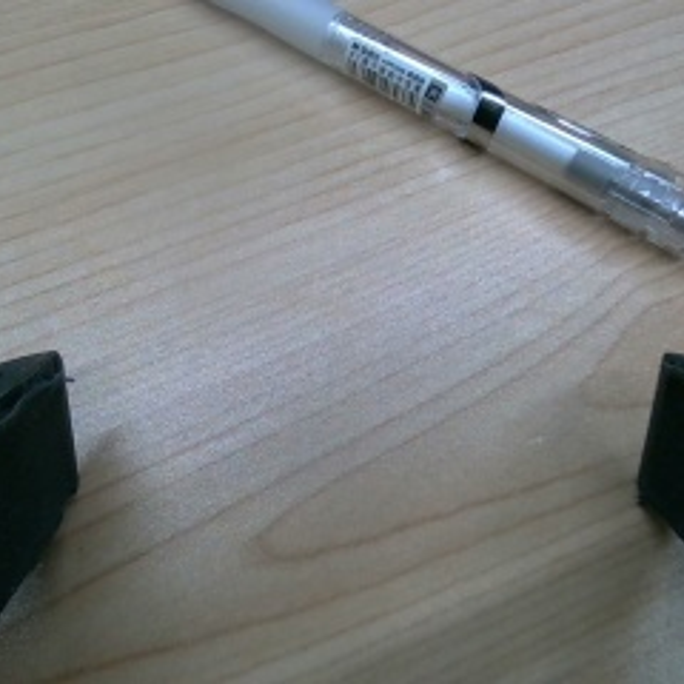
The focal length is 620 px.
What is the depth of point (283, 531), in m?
0.095
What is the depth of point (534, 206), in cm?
12.4
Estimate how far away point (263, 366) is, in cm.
10.8
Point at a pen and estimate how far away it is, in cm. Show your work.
Position in the image: (651, 198)
Edge pixels: (481, 147), (510, 95)
Span in pixels = √((510 − 481)² + (147 − 95)²) = 60 px
True span ≈ 1.1 cm
Distance = focal length × true span ÷ span in pixels = 620 × 1.1 ÷ 60 = 11.4 cm
